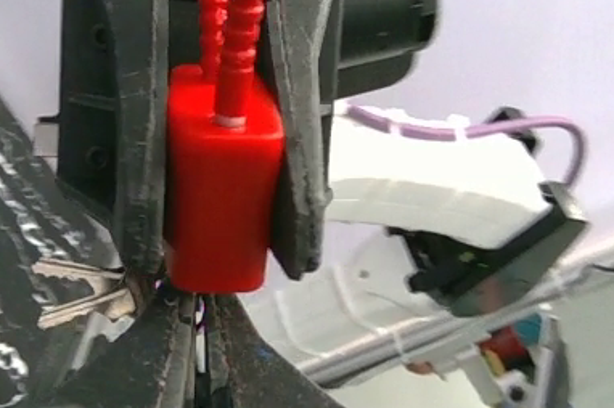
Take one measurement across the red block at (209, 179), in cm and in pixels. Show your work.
Real span ≈ 1.7 cm
Endpoints: (170, 179), (277, 180)
Span in the image = √((277 - 170)² + (180 - 179)²) = 107 px
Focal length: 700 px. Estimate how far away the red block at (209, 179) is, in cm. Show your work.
Distance from the camera = focal length · real span / span in the image = 700 · 1.7 / 107 = 11.1 cm
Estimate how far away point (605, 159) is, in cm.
79.2
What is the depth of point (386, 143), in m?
0.36
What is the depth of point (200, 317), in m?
0.12
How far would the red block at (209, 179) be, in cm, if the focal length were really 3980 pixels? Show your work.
Distance from the camera = focal length · real span / span in the image = 3980 · 1.7 / 107 = 63.2 cm
